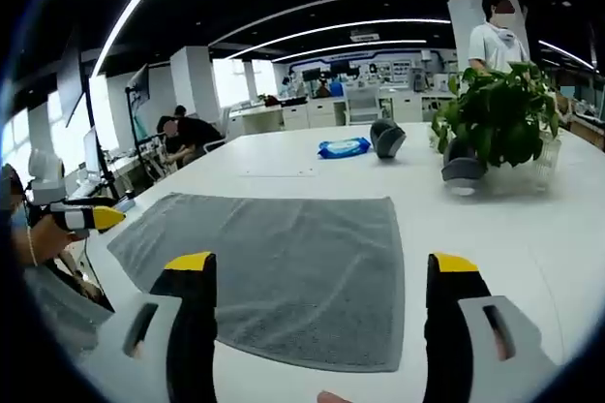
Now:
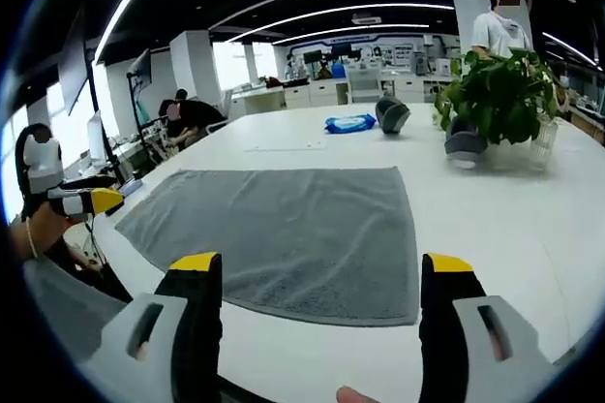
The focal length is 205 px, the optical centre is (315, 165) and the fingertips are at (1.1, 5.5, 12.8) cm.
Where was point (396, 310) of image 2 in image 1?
[376, 357]
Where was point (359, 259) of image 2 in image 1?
[343, 302]
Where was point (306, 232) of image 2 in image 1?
[291, 269]
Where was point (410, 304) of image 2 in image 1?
[392, 350]
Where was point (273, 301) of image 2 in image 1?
[252, 340]
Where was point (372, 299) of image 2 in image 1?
[352, 345]
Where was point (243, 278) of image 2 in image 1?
[224, 314]
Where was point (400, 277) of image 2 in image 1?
[384, 323]
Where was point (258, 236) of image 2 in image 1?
[242, 271]
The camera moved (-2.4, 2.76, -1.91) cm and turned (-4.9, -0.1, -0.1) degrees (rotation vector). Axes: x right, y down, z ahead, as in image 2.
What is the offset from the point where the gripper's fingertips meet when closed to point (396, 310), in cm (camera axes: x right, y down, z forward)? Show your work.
Same point in image 1: (376, 357)
Lens distortion: significant, but it mostly cancels in the depth
With the camera's turn undone = (376, 357) rotated by (4.9, 0.1, 0.1) degrees = (372, 327)
Shift in x = 372 - 396 = -24 px
Pixels from centre = 372 - 315 = 57 px
Depth = (focal length * move right - pixels from centre * move ahead) / shift = (205 * (-2.4) - 57 * (-1.91)) / (-24) = (-492 - (-108.87)) / (-24) = -383.13 / (-24) = 16.0 cm
Right of the camera ~ 8.3 cm
Down from the camera ~ 14.9 cm
Offset = (right, down, depth) - fingertips = (8.3, 14.9, 16.0) - (1.1, 5.5, 12.8) = (7.2, 9.4, 3.2) cm
Would closing now pinch that exact spot? no
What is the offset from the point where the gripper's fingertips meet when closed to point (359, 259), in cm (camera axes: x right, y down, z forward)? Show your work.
Same point in image 1: (343, 302)
Lens distortion: too large to triangulate
Depth ~ 24.7 cm
Right of the camera ~ 5.9 cm
Down from the camera ~ 12.3 cm
Offset = (right, down, depth) - fingertips = (5.9, 12.3, 24.7) - (1.1, 5.5, 12.8) = (4.8, 6.8, 11.9) cm
Would closing now pinch that exact spot? no
